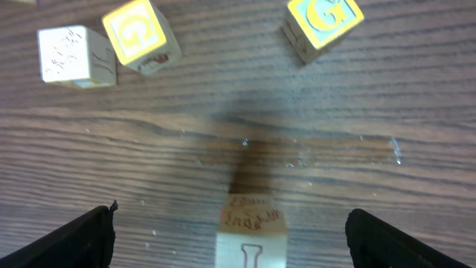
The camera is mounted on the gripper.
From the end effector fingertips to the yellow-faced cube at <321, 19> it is 4.3 inches.
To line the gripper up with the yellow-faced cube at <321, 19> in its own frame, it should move 1.7 inches right and 2.9 inches up.
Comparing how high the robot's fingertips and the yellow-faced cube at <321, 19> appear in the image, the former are lower.
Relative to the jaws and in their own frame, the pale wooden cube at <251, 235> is 0.3 inches right, 0.3 inches down and 0.0 inches back.
